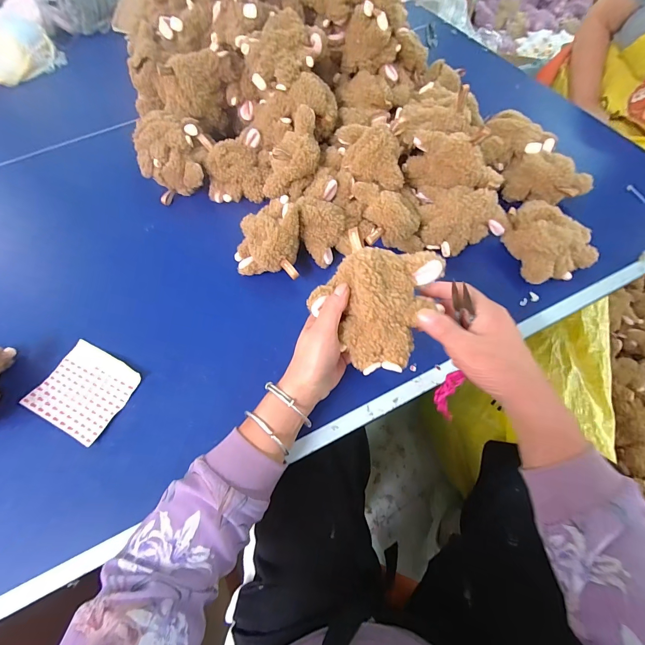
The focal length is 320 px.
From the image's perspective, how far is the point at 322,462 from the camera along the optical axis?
1.450 ft

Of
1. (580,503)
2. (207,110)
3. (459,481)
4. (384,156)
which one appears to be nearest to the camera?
(580,503)

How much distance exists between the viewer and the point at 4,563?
33.6 cm

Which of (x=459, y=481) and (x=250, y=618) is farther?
(x=459, y=481)

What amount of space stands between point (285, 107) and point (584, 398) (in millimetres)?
692

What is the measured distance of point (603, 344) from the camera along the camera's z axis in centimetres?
58.1

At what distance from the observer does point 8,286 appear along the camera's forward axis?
1.744ft

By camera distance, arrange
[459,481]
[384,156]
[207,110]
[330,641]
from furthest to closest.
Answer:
[459,481] > [207,110] > [384,156] > [330,641]

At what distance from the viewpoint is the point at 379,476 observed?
83.1 cm

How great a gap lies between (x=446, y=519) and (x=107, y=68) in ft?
4.82

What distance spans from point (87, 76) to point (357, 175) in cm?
96.4

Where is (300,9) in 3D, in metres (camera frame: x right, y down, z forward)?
(-0.034, -0.495, 0.507)

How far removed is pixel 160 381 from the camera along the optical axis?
41.5 cm

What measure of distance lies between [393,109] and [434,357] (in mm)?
427

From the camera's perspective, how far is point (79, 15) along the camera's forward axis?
82.7 centimetres

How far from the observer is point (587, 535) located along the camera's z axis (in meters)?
0.26

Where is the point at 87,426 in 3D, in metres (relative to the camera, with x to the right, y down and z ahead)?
(-0.286, 0.128, 0.391)

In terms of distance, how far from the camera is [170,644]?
242mm

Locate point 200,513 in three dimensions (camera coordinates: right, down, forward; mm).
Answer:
(-110, 173, 289)

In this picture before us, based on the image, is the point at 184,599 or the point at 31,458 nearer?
the point at 184,599

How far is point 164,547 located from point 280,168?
1.540ft

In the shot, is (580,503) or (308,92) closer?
(580,503)

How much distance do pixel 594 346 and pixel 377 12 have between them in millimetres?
656
